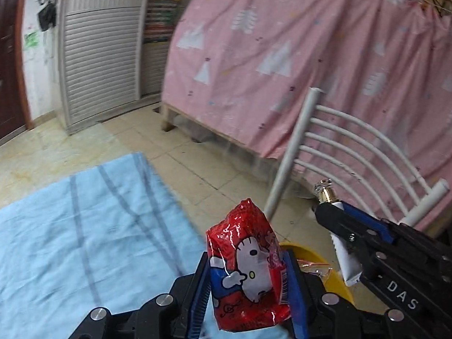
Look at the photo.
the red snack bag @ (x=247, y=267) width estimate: 35 millimeters.
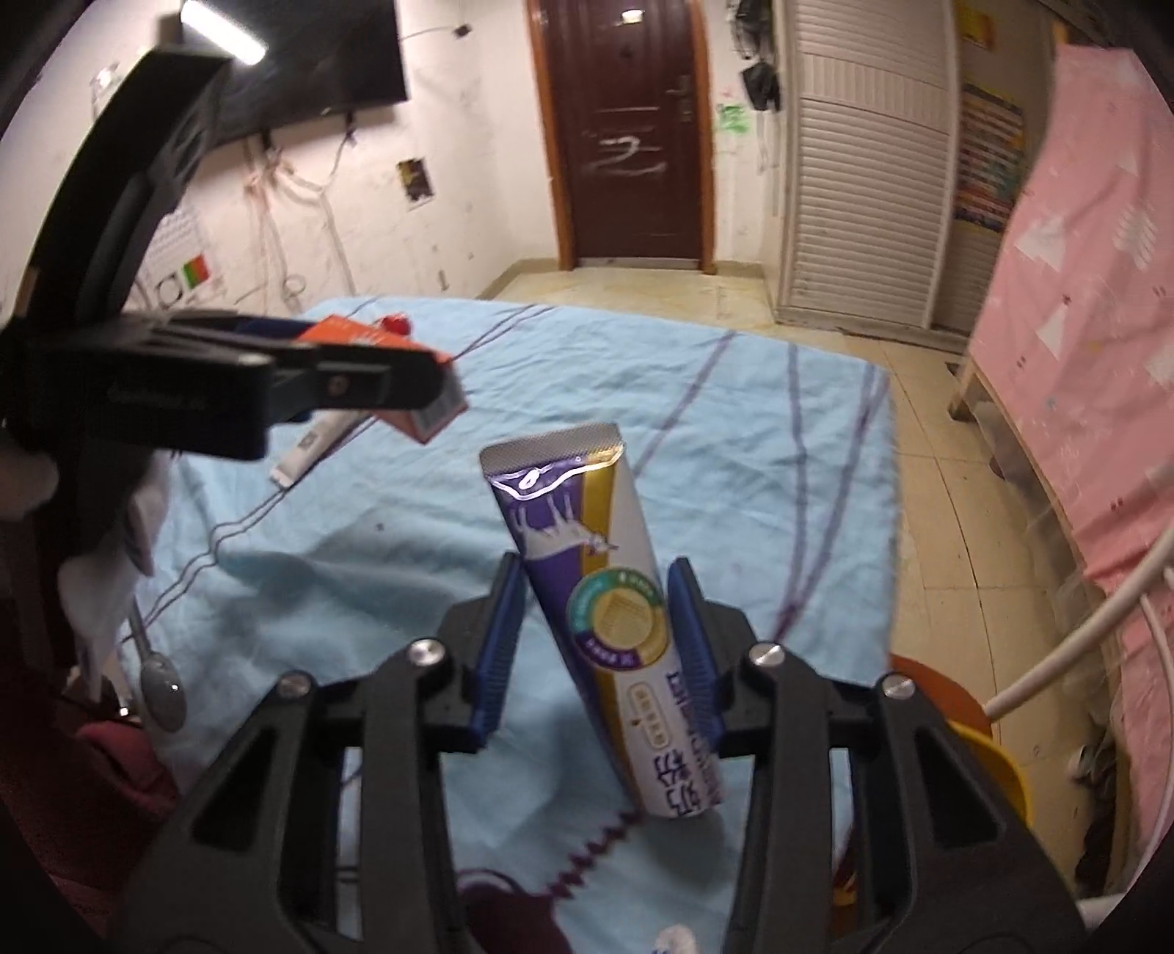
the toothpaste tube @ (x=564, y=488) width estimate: 27 millimeters.
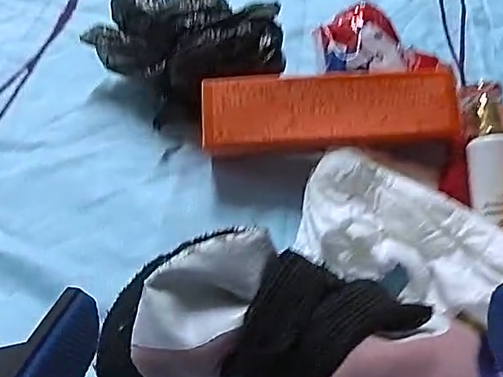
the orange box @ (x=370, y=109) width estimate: 25 millimeters.
